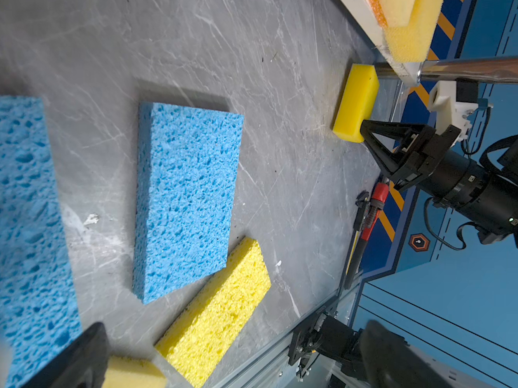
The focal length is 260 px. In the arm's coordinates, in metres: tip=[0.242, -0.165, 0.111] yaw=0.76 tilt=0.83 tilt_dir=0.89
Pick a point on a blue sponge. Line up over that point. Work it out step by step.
Blue sponge: at (187, 200)
Going straight down, the gripper lands at: (109, 234)
Gap right in the picture ~ 0.047 m
Gap up in the picture ~ 0.010 m
Picture right, in the arm's axes = (cos(yaw), sin(yaw)) = (cos(0.76), sin(0.76)) = (0.725, 0.689)
Picture up, in the arm's axes = (-sin(yaw), cos(yaw)) = (-0.689, 0.725)
Move = gap right * picture right + gap up * picture up = 0.047 * (0.725, 0.689) + 0.010 * (-0.689, 0.725) = (0.027, 0.040) m
Goal = tip + move = (0.242, -0.165) + (0.027, 0.040) = (0.269, -0.125) m
Length of the move = sqrt(0.027**2 + 0.040**2) = 0.048 m
Lined up before the move (within 0.02 m)? 0.048 >= 0.02, so no
